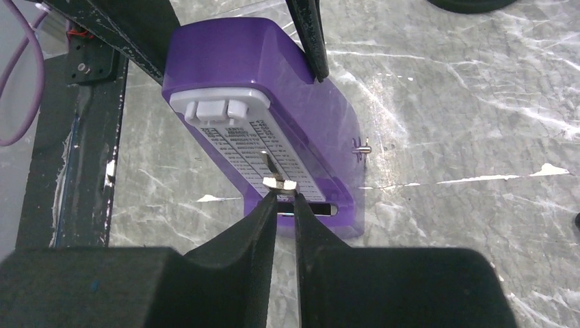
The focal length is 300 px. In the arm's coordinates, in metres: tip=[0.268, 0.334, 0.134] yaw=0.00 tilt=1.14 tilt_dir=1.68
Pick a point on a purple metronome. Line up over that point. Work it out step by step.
Purple metronome: pixel (248, 99)
Where the gripper would land: (321, 218)
Gap right in the picture: about 0.007 m, after correcting for the viewing angle (in raw pixels, the point is left of the landing spot)
Gap up in the picture: about 0.022 m
Picture right, in the arm's axes = (cos(yaw), sin(yaw)) = (cos(0.00), sin(0.00)) = (1.000, 0.000)
Picture up, in the arm's axes = (-sin(yaw), cos(yaw)) = (0.000, 1.000)
Move = gap right * picture right + gap up * picture up = 0.007 * (1.000, 0.000) + 0.022 * (0.000, 1.000) = (0.007, 0.022) m
Target = tip + move = (0.268, 0.334) + (0.007, 0.022) = (0.275, 0.356) m
Distance to move = sqrt(0.007^2 + 0.022^2) = 0.023 m
Lined up before the move (within 0.02 m)? 0.023 >= 0.02, so no
